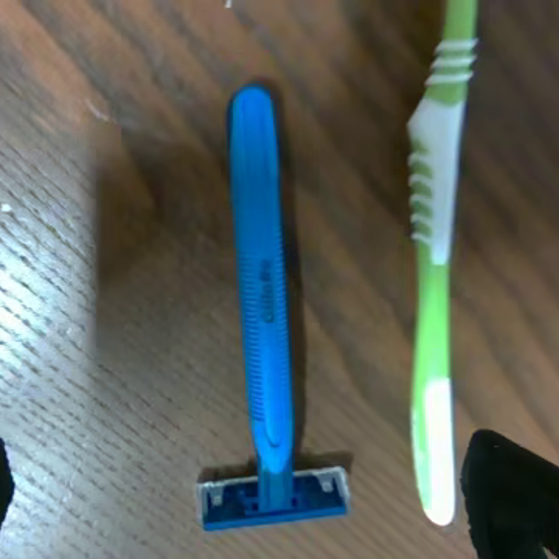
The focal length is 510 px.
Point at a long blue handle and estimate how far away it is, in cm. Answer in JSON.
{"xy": [253, 109], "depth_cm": 11.1}
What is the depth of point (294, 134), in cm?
12.2
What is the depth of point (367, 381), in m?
0.141
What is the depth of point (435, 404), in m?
0.134
